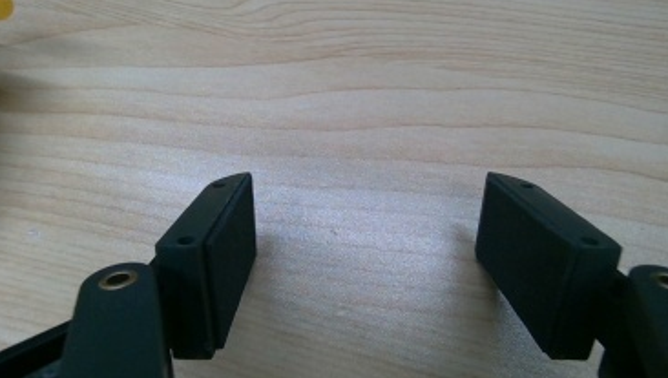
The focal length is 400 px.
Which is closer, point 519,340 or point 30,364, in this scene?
point 30,364

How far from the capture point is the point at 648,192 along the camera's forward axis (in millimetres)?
118

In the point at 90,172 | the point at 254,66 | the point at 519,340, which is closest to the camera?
the point at 519,340

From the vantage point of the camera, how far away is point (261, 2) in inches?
6.24

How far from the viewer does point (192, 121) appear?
5.15 inches

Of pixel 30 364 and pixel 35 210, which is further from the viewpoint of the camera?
pixel 35 210

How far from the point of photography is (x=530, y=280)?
75mm

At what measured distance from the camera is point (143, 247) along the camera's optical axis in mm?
110

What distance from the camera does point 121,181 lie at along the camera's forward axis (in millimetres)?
120

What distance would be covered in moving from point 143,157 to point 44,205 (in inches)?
1.20

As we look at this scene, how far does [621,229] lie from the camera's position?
4.44 inches

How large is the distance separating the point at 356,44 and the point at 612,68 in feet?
0.305

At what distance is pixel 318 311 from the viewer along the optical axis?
102 millimetres

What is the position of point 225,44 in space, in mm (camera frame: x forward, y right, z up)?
(148, -40, 54)

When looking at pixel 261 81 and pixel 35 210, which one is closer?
pixel 35 210

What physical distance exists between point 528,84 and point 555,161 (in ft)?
0.104

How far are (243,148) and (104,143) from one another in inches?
1.77

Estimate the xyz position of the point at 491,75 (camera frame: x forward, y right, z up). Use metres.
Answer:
(0.141, 0.056, 0.040)

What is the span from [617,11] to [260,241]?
6.50 inches

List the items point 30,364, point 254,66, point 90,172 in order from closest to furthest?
point 30,364
point 90,172
point 254,66

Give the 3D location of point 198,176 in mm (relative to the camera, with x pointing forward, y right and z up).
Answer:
(121, -41, 4)

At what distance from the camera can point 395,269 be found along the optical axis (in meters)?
0.108

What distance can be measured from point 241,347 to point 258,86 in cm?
8.5
